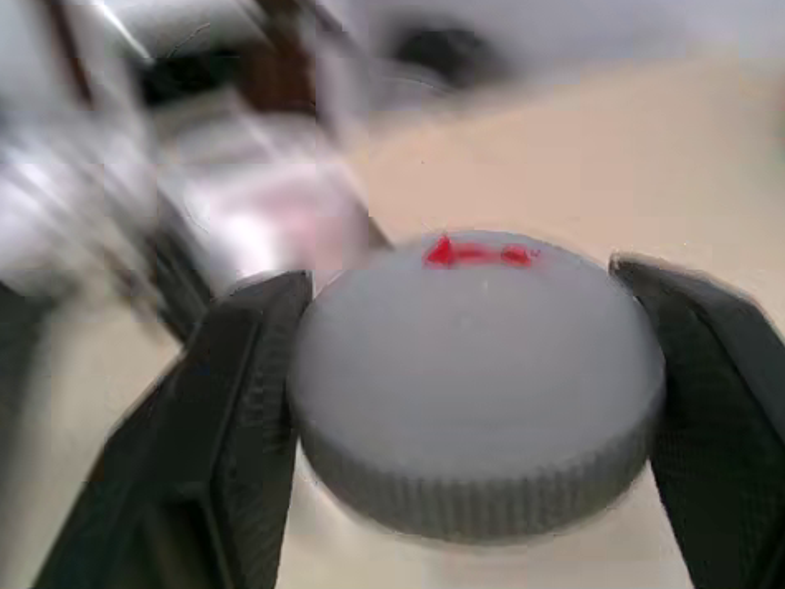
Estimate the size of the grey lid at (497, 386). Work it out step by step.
Actual span ≈ 4.5 cm
Edge pixels: (290, 386), (661, 386)
Apparent span = 661 − 290 = 371 px
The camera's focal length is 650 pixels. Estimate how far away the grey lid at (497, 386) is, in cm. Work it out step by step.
Depth = focal length × actual span ÷ apparent span = 650 × 4.5 ÷ 371 = 7.9 cm
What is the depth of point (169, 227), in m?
0.18
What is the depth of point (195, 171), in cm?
17.1
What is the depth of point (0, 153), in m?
0.26
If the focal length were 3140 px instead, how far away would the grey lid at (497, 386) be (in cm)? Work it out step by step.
Depth = focal length × actual span ÷ apparent span = 3140 × 4.5 ÷ 371 = 38.1 cm
